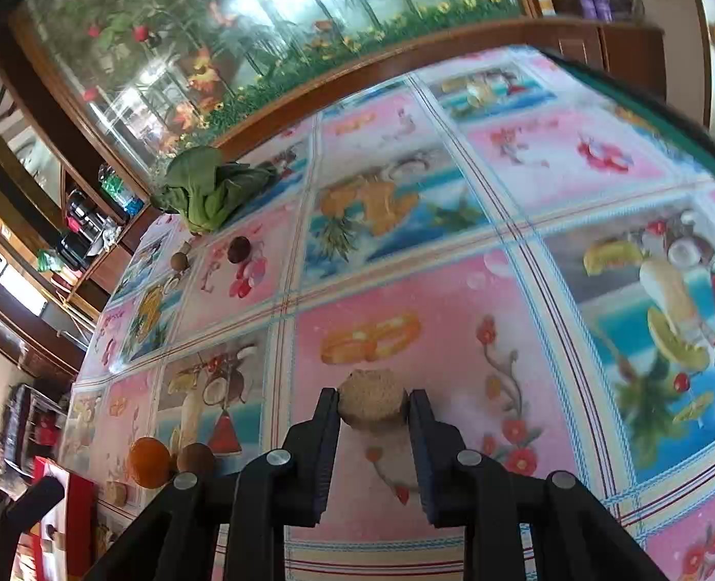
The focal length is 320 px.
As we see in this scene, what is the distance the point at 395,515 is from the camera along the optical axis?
0.10 meters

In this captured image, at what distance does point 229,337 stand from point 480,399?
0.16 metres

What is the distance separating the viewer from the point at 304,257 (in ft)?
0.71

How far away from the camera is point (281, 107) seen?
94.2 centimetres

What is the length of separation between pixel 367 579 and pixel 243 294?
0.20 m

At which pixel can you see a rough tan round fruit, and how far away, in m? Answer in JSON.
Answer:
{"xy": [373, 398], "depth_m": 0.109}

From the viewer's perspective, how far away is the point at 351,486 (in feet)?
0.36

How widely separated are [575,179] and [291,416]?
0.691 feet

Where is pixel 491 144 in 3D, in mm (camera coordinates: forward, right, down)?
(209, 100, -115)

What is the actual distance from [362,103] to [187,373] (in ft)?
1.19

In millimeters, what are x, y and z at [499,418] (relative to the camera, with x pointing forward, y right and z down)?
(101, 52, 46)

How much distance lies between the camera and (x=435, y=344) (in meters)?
0.13

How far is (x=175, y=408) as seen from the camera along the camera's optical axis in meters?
0.19

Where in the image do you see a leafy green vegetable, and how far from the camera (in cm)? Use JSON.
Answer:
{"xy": [208, 186], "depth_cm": 30.3}

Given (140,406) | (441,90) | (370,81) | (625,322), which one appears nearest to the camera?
(625,322)

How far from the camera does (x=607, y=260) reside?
11.4 cm

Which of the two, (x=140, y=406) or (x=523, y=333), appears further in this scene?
(x=140, y=406)

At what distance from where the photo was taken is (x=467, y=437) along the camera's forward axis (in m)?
0.10

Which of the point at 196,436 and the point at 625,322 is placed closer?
the point at 625,322
